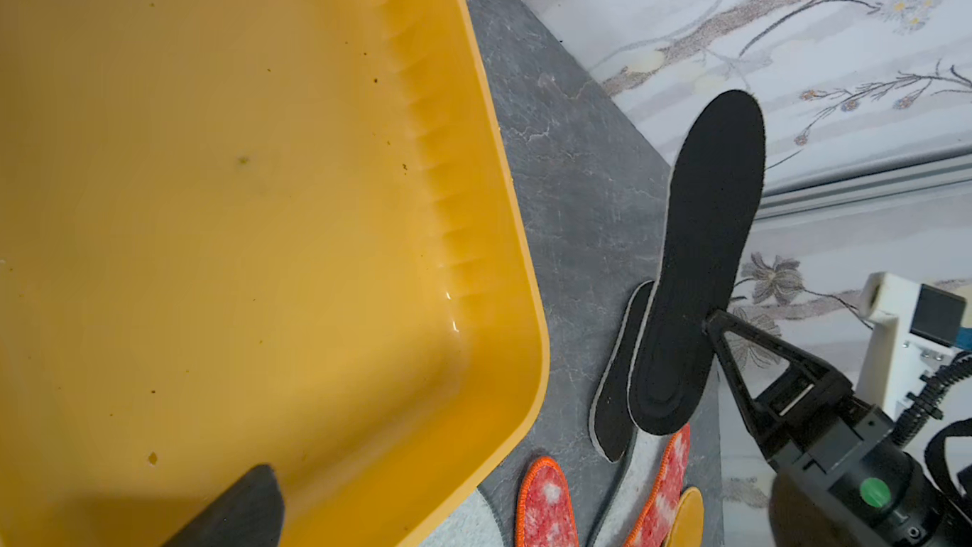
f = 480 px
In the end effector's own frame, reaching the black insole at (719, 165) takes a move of 12.9 cm to the right, 2.4 cm down and 24.3 cm forward.
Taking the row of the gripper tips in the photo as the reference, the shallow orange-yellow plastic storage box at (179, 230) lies above it.
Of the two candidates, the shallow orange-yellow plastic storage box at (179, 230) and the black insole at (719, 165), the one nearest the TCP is the shallow orange-yellow plastic storage box.
